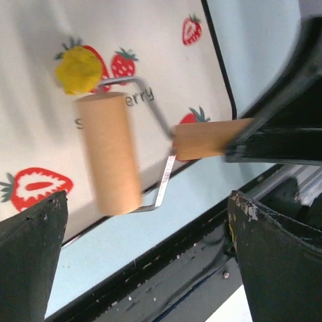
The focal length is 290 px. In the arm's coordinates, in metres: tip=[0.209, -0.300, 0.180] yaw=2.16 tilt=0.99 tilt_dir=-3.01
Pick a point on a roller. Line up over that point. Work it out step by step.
Roller: pixel (108, 153)
Where the gripper would land: (53, 178)
Offset right in the image ≈ 0.014 m
Offset up in the image ≈ 0.024 m
Image right, in the arm's axes = (cos(yaw), sin(yaw)) = (cos(2.16), sin(2.16)) = (-0.556, 0.831)
Image up, in the arm's axes = (-sin(yaw), cos(yaw)) = (-0.831, -0.556)
Move = offset right × image right + offset up × image up = 0.014 × (-0.556, 0.831) + 0.024 × (-0.831, -0.556) = (-0.028, -0.002) m
New position = tip + move = (0.209, -0.300) + (-0.028, -0.002) = (0.181, -0.302) m
Distance to move = √((-0.028)² + (-0.002)²) = 0.028 m
Lined up before the move (within 0.02 m)? 0.028 ≥ 0.02, so no
